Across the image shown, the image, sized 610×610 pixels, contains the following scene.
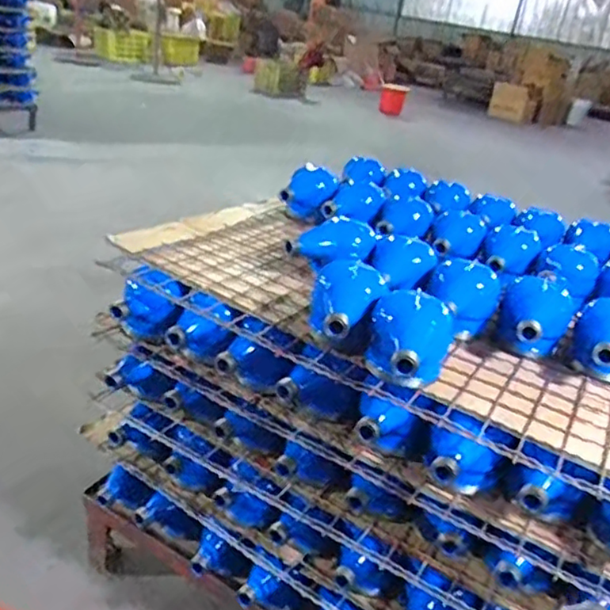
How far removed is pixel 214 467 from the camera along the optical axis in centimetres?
79.8

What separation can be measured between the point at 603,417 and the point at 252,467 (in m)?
0.435

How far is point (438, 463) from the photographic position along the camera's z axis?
612 mm

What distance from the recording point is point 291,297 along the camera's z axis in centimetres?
82.8

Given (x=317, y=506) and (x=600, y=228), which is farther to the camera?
(x=600, y=228)

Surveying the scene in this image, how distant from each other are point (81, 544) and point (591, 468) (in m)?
0.873

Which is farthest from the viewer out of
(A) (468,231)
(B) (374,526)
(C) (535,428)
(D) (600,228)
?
(D) (600,228)

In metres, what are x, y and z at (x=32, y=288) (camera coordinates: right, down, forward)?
(-0.725, -0.043, 1.646)

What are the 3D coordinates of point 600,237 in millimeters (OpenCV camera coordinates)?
(548, -126, 1149)

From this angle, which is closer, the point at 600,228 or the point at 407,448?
the point at 407,448

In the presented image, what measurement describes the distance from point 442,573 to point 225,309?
0.405m

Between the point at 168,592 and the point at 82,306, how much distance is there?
2.471ft

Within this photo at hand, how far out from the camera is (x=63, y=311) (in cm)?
148.9

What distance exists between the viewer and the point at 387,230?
1.012 m

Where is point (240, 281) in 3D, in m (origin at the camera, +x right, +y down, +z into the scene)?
(-0.088, -0.032, 0.843)

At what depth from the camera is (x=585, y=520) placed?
64.3 cm

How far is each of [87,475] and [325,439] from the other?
646 mm

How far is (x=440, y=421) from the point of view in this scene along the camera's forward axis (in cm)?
61.9

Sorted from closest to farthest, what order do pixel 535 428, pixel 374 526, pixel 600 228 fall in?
1. pixel 535 428
2. pixel 374 526
3. pixel 600 228

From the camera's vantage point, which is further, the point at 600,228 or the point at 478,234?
the point at 600,228

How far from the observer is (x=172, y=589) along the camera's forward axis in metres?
1.029

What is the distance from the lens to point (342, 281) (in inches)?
27.79

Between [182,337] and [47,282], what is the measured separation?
1.061 meters
